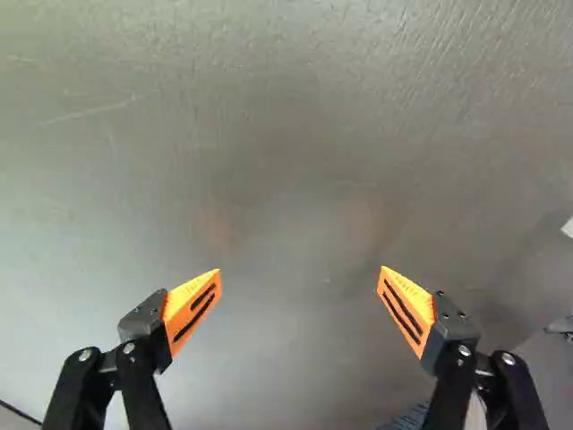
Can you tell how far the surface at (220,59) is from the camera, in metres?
About 0.108 metres
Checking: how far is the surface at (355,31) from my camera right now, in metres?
About 0.103 metres
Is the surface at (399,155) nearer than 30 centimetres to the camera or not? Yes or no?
Yes
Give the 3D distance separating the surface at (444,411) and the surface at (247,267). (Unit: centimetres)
About 15.4 centimetres
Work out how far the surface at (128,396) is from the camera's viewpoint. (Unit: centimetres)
About 8.3 centimetres
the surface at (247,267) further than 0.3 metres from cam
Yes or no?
No
